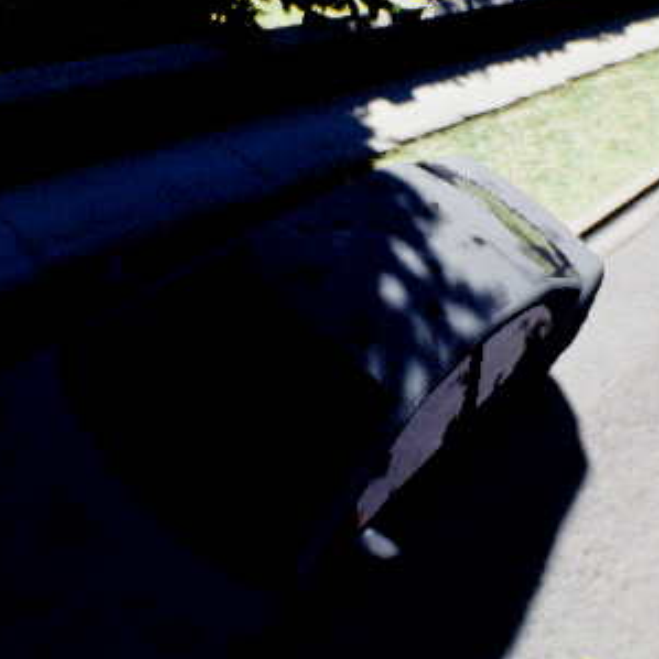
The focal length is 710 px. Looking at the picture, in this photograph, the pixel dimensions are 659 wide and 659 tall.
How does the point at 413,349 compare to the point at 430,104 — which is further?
the point at 430,104

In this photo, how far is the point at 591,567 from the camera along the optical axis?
4906 mm

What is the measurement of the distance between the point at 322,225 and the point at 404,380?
3.51ft

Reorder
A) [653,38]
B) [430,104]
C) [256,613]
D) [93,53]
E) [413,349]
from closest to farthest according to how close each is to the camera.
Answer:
[256,613] → [413,349] → [93,53] → [430,104] → [653,38]

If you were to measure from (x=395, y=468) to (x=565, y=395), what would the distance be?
9.20 ft

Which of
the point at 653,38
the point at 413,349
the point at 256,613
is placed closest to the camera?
the point at 256,613

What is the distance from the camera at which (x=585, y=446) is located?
5.60 m

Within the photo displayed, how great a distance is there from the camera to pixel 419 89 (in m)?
8.83

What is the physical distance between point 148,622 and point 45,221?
3746mm

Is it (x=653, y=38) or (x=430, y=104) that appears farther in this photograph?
(x=653, y=38)

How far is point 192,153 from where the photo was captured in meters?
6.90

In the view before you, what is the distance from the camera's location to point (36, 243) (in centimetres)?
571

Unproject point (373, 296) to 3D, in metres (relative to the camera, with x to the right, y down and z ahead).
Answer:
(0.26, -0.20, 3.83)

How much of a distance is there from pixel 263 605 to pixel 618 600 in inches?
108

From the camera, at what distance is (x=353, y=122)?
7931 millimetres

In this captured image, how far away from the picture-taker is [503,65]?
392 inches

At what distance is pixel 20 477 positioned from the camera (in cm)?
342

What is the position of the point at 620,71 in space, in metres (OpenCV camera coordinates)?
(4.82, -4.28, 10.81)

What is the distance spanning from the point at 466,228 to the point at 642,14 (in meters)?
11.9

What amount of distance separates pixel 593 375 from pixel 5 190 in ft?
17.2

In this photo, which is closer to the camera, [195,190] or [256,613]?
[256,613]

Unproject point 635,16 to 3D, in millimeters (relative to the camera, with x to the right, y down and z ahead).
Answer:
(6166, -6297, 12986)

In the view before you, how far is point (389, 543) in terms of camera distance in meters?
3.43
